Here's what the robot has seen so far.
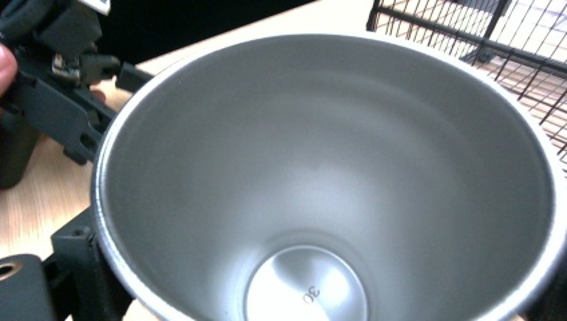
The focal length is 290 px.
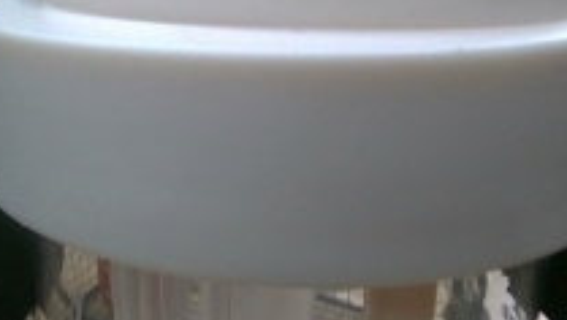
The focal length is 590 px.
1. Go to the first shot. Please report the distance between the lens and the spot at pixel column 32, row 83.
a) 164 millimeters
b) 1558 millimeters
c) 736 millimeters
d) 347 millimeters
a) 164 millimeters
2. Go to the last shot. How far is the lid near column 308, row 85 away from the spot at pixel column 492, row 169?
18 millimeters
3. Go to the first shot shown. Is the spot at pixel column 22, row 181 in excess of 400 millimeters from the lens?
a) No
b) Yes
a) No
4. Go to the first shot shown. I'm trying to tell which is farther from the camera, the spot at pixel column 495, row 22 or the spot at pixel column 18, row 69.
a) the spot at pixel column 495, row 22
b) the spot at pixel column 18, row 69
a) the spot at pixel column 495, row 22
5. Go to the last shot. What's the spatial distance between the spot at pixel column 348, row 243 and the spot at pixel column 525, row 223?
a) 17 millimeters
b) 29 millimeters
a) 17 millimeters
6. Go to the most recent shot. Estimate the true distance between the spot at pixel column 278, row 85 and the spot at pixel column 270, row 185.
8 millimeters
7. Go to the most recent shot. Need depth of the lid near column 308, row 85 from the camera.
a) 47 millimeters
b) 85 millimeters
a) 47 millimeters
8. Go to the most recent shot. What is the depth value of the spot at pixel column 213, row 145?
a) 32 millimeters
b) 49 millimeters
b) 49 millimeters
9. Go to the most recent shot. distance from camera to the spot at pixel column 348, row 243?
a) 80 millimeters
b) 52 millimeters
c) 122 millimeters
b) 52 millimeters
